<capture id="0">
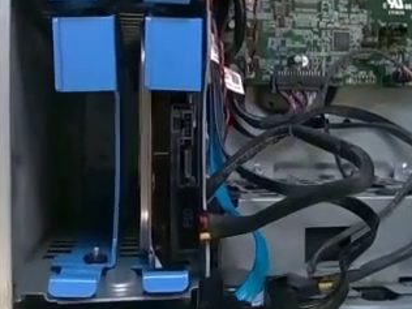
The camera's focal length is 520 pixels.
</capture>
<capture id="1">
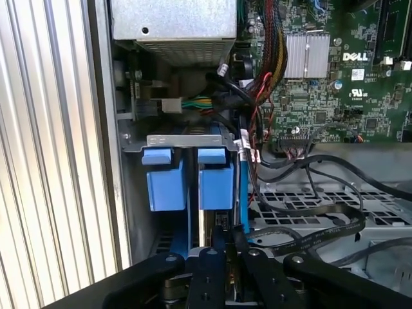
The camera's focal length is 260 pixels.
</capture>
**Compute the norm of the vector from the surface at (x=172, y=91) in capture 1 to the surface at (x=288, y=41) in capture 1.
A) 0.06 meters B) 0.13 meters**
B

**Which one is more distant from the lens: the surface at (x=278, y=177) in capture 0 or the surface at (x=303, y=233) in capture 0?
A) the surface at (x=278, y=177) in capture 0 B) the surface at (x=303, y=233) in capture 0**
A

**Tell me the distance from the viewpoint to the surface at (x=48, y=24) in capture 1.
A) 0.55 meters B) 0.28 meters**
B

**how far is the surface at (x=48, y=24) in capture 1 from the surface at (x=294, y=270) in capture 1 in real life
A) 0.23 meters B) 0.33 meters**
B

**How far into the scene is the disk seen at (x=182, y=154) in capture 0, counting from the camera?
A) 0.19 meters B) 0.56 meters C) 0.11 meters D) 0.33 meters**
A

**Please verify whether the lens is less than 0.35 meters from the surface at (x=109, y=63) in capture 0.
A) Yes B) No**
A

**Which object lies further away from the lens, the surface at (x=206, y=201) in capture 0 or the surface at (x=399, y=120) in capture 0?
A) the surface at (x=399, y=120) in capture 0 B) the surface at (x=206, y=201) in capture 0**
A

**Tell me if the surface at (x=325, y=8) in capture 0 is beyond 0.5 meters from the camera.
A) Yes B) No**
B

